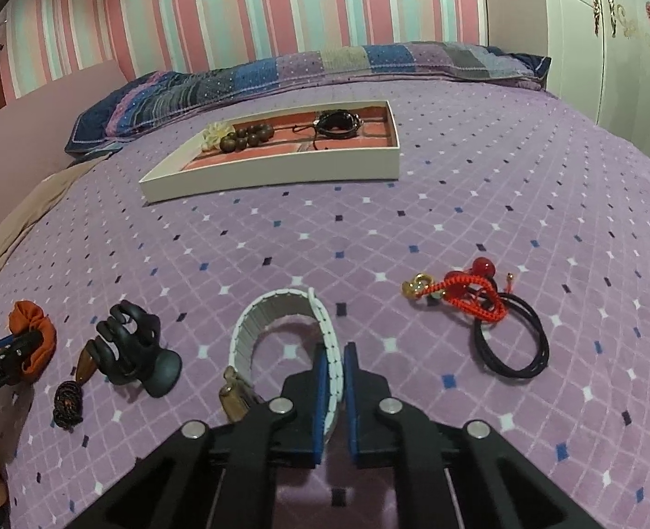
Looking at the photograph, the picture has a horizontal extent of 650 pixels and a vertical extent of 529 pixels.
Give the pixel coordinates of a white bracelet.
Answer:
(276,314)

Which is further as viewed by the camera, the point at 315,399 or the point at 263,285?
the point at 263,285

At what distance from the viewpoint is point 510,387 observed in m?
0.11

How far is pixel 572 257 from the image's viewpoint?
16.5 centimetres

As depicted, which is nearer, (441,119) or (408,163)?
(408,163)

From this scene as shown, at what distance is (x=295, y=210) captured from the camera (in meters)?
0.26

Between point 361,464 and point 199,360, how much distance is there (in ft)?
0.40

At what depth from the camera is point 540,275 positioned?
0.522 feet

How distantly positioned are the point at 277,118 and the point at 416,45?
2.839 feet

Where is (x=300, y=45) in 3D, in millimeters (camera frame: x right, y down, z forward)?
(-150, -1239, 1254)

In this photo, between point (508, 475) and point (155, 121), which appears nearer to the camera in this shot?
point (508, 475)

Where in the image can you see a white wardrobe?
[634, 42]

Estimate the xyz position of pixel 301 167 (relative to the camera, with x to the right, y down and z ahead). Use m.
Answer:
(-0.024, -0.100, 0.283)

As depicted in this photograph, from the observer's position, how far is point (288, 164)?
0.924ft

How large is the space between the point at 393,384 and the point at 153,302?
18.1cm

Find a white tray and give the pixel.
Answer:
[287, 171]

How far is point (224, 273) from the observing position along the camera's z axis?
204 mm

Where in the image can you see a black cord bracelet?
(338,123)

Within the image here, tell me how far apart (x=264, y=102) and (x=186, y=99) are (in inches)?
16.05

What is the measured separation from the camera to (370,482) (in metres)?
0.09

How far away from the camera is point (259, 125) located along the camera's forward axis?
0.45m
